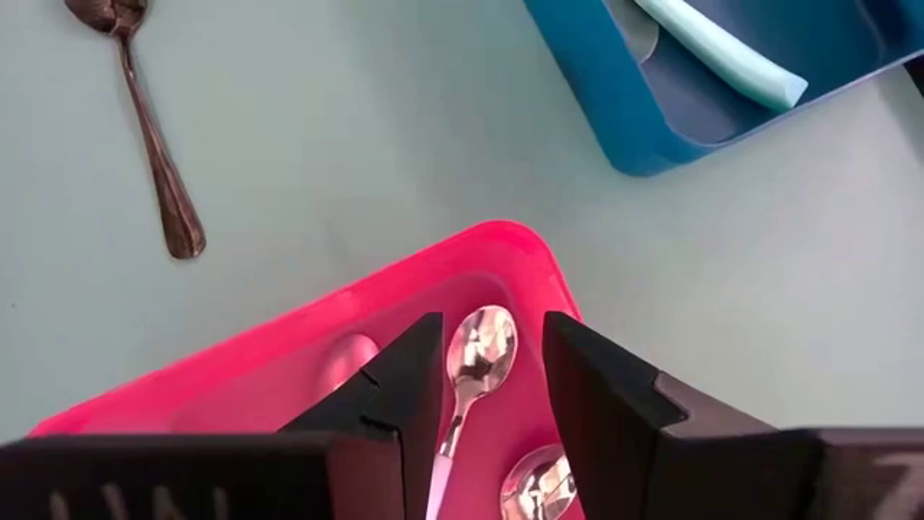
1. How far away along the pointing direction is the shiny silver spoon at (477, 354) from the gripper fingertips in inches? Answer in a sentence.
Measured along the approach axis, the fingertips are short of the shiny silver spoon at (477, 354) by 3.5 in.
2. The shiny silver spoon at (477, 354) — how much sideways and how much up or down to line up in inches? Answer in a sentence.
Aiming the tool tip at the shiny silver spoon at (477, 354) without moving forward requires 0.1 in to the left and 2.2 in down.
